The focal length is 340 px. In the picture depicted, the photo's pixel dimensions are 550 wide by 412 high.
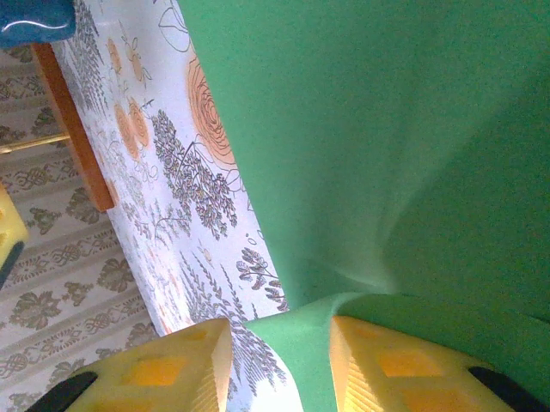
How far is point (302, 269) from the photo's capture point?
104 millimetres

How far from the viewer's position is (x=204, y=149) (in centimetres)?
13.5

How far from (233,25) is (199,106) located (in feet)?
0.136

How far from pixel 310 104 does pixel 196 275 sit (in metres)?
0.172

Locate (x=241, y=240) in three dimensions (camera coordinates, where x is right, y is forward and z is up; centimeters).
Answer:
(-1.5, 13.9, -1.4)

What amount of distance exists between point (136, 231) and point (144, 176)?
0.149 meters

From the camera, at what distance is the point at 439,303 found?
66 millimetres

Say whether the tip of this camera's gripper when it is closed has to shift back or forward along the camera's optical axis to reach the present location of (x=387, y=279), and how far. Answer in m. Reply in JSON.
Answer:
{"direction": "back", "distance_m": 0.017}

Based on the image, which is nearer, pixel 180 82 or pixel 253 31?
pixel 253 31

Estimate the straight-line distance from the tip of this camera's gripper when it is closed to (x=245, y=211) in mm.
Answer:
48

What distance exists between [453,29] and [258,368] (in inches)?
7.22

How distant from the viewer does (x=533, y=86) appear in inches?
1.68

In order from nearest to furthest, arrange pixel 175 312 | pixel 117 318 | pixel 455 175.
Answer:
pixel 455 175 < pixel 175 312 < pixel 117 318

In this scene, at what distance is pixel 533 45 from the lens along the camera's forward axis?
41 millimetres

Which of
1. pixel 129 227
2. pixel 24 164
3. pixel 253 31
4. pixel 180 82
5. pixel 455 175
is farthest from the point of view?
pixel 24 164

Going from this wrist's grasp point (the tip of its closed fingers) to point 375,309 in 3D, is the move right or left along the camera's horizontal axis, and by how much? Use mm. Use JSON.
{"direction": "right", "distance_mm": 22}

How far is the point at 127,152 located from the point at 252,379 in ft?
0.608

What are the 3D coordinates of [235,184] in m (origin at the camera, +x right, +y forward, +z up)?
(-0.015, 0.124, 0.008)

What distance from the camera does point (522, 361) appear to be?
57 millimetres

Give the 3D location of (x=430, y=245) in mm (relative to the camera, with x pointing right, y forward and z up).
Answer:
(29, 63, -7)

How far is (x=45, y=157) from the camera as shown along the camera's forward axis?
54.2 cm

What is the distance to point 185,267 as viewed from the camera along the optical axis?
0.239 meters

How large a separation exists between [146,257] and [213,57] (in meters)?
0.321

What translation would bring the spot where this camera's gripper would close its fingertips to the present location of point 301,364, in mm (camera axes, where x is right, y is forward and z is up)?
(7, 20, -18)

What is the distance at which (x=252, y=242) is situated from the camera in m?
0.131

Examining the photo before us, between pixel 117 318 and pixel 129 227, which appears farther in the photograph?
pixel 117 318
